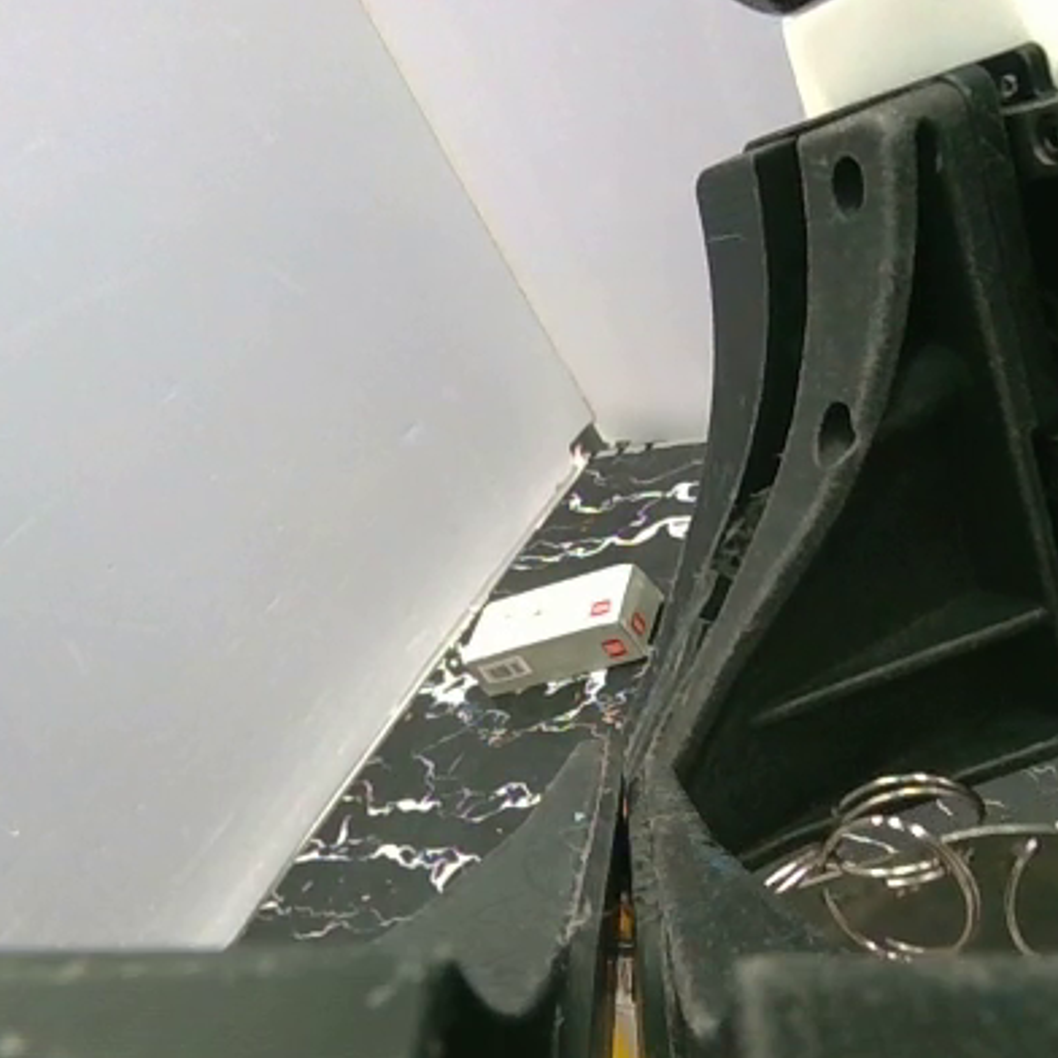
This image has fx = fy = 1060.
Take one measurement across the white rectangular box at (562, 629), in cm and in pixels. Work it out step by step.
True size ~ 5.9 cm
Edge pixels: (552, 587), (574, 676)
Size in pixels = sqrt((574 - 552)**2 + (676 - 587)**2) = 92 px
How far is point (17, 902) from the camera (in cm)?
55.5
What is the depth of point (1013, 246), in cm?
13.8
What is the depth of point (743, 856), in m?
0.16
